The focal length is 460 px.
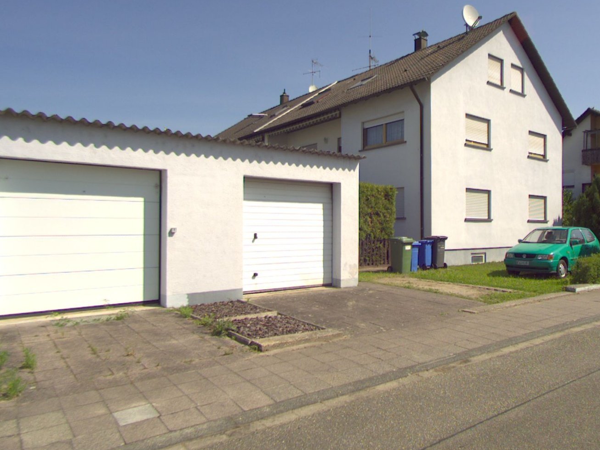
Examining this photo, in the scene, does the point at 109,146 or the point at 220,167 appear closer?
the point at 109,146

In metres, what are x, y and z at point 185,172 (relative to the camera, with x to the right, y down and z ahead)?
(-1.98, -0.88, 8.19)

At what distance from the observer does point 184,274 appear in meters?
8.19

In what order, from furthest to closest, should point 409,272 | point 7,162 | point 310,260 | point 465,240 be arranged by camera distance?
point 465,240 → point 409,272 → point 310,260 → point 7,162

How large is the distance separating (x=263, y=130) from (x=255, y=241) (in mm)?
16375

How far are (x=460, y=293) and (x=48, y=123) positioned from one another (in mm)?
7959

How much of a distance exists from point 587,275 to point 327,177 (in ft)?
21.4

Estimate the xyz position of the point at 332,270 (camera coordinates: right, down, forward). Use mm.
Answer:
(759, 1000, 10323)

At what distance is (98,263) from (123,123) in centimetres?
221

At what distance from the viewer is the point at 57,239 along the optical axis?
742cm

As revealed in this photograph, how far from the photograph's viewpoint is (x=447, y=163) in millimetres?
16364

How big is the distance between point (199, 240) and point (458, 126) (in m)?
12.1

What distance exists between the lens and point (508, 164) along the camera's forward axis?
18591 millimetres

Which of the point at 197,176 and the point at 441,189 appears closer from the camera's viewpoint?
the point at 197,176

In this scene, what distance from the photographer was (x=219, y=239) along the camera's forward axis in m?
8.54

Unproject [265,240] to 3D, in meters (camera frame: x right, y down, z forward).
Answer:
(-0.67, 0.29, 9.39)

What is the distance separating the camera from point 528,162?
19555 mm

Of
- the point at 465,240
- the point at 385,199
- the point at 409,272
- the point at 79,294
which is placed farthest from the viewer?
the point at 465,240

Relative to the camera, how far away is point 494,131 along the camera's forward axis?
18016 mm

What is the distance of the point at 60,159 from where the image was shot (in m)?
7.18

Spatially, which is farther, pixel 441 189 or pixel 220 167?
pixel 441 189

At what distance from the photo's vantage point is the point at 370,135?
19.3 meters

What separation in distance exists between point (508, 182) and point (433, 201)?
4931 millimetres
